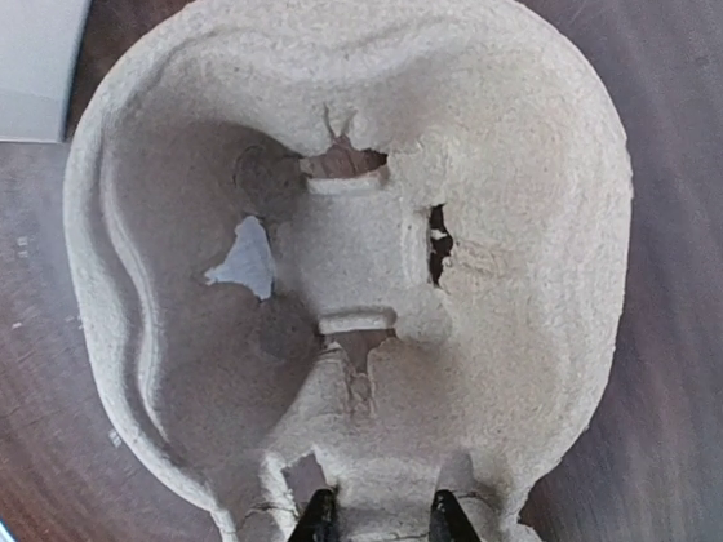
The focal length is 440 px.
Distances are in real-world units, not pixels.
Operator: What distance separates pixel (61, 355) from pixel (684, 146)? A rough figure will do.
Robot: Looks like 29 centimetres.
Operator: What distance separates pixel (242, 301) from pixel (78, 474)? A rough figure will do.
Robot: Looks like 18 centimetres.
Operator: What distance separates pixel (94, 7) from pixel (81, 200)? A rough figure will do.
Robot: Looks like 15 centimetres.
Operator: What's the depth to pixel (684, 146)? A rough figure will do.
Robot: Approximately 14 centimetres.
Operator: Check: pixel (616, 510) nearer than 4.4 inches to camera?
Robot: no
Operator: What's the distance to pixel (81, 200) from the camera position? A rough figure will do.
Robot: It's roughly 6 centimetres from the lens.
